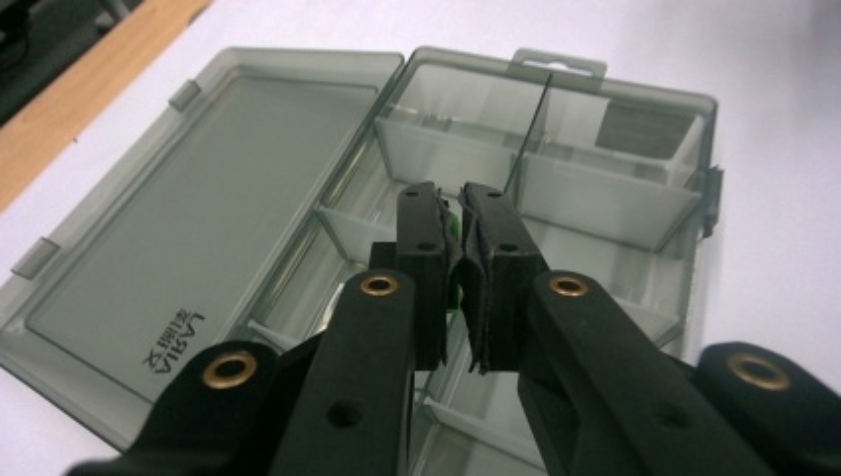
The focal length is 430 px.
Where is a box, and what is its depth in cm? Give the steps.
Pixel: (209, 248)
Endpoints: (10, 280), (711, 147)
Apparent span = sqrt((711 - 10)**2 + (280 - 147)**2) = 714 px
Real span ~ 32.2 cm
Distance from the camera = focal length * real span / apparent span = 430 * 32.2 / 714 = 19.4 cm
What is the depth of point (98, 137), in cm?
26.1
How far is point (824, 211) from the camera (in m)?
0.18
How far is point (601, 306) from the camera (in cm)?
7.1
